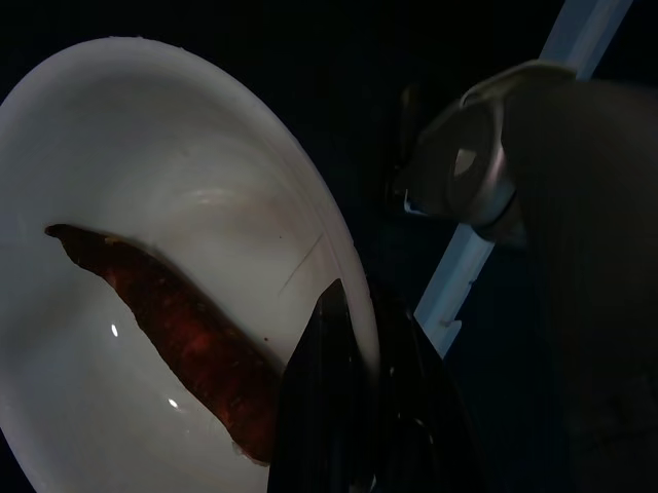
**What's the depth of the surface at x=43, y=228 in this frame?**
approximately 13.7 centimetres

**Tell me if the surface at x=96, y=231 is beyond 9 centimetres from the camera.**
yes

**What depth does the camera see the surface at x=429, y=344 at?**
approximately 7.5 centimetres

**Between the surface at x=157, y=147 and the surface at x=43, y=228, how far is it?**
approximately 5.2 centimetres

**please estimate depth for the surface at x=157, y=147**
approximately 12.4 centimetres

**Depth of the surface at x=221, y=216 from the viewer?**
approximately 13.2 centimetres

